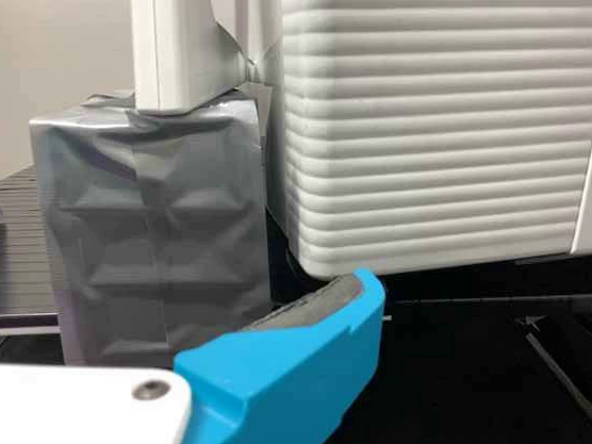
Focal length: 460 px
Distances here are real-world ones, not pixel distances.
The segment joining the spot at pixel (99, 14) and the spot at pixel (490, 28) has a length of 652 mm.
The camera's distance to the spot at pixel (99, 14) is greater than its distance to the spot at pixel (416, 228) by 475 mm.
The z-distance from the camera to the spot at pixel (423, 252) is 203 mm.
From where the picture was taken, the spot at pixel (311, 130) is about 182 mm away.
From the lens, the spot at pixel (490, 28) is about 174 mm away.
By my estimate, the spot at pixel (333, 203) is 193 mm from the camera.
